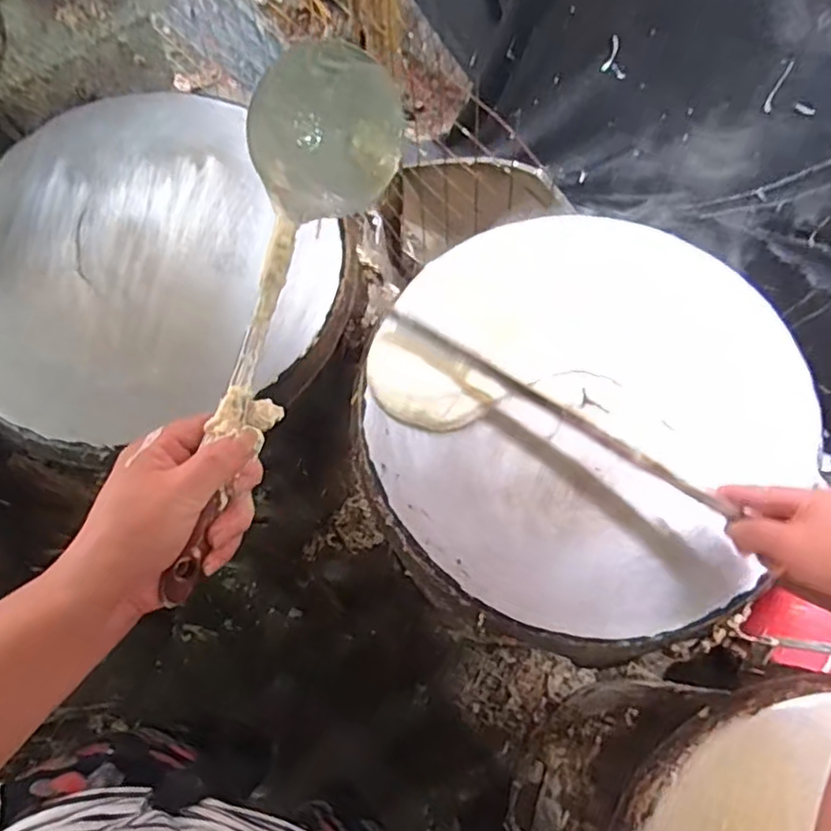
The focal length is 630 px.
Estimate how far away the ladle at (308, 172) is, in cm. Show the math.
Edge pixels: (287, 49), (180, 604)
Real size ~ 33.6 cm
Size in the image = sqrt((287 - 180)**2 + (604 - 49)**2) = 565 px
Distance = focal length * real size / size in the image = 630 * 33.6 / 565 = 37.5 cm
